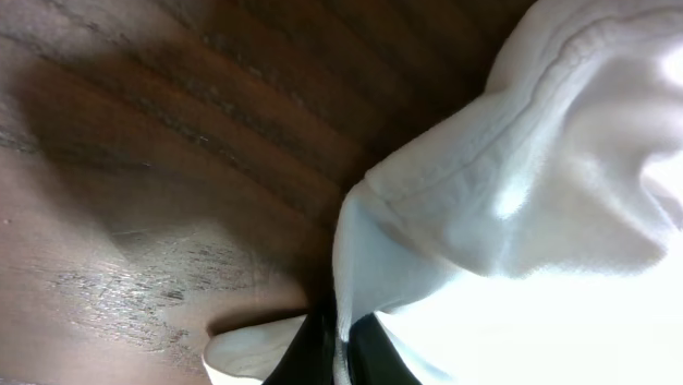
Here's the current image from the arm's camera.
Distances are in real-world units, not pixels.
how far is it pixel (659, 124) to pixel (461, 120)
About 4 cm.

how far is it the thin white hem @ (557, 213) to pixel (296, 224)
About 6 cm.

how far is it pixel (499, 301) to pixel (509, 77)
About 6 cm.

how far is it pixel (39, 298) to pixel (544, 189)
About 11 cm.

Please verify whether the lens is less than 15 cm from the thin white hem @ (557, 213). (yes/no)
Yes.

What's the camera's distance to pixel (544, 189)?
About 8 cm.

